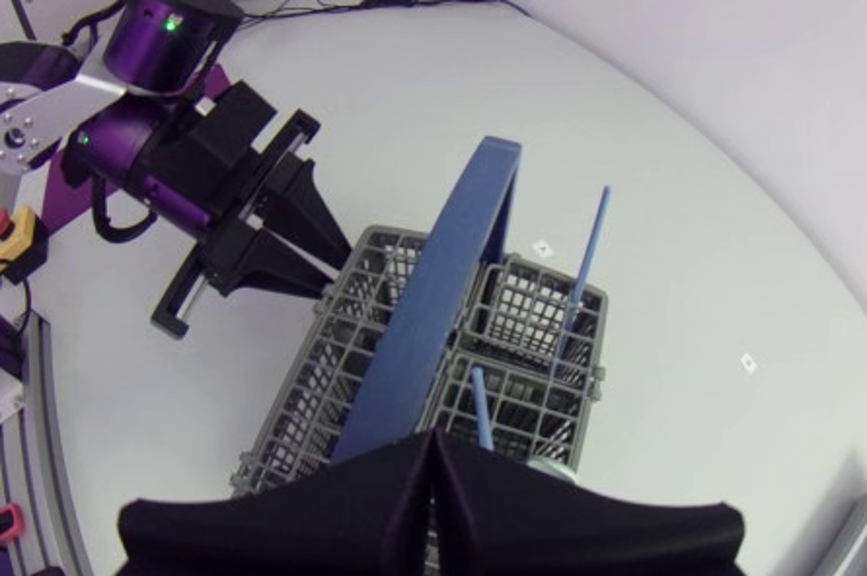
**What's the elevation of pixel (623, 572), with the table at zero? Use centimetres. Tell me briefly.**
Measured up from the table, pixel (623, 572) is at 28 cm.

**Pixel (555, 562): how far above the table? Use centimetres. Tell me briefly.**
Relative to the table, the height of pixel (555, 562) is 28 cm.

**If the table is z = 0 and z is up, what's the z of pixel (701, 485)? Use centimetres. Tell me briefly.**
Pixel (701, 485) is 0 cm above the table.

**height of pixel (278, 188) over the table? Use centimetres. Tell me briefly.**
Measured up from the table, pixel (278, 188) is at 15 cm.

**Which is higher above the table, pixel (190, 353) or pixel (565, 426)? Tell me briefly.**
The one that's higher is pixel (565, 426).

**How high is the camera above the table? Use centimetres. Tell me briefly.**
The lens's height over the table is 32 cm.

